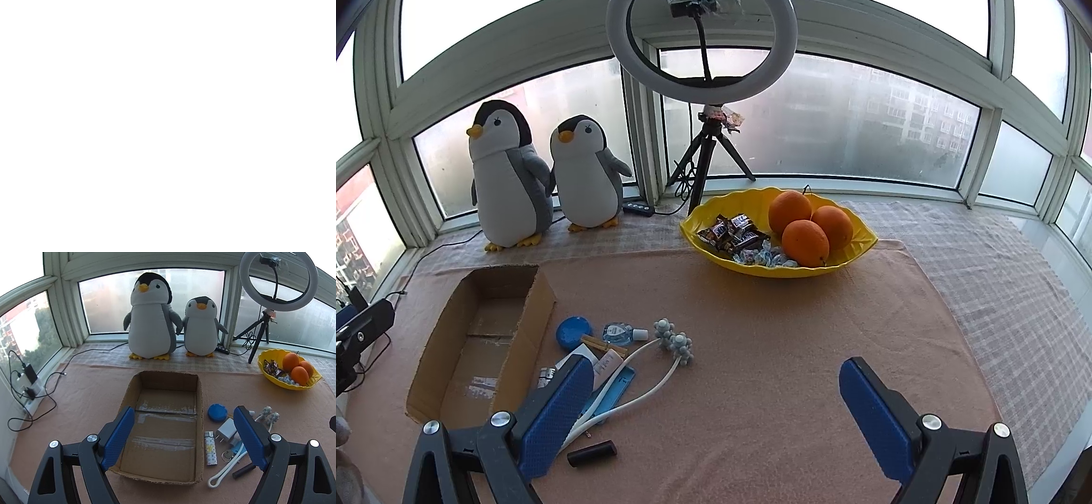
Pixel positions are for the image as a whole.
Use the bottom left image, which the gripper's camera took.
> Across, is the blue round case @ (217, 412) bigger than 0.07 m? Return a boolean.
False
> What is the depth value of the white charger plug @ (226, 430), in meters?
I'd estimate 0.298 m.
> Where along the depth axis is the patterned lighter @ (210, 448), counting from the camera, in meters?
The depth is 0.277 m.
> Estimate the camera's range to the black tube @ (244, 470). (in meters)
The camera is 0.231 m from the black tube @ (244, 470).
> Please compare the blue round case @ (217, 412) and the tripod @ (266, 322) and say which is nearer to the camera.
The blue round case is closer.
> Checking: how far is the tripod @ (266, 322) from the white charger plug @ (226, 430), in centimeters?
It's about 40.6 cm.
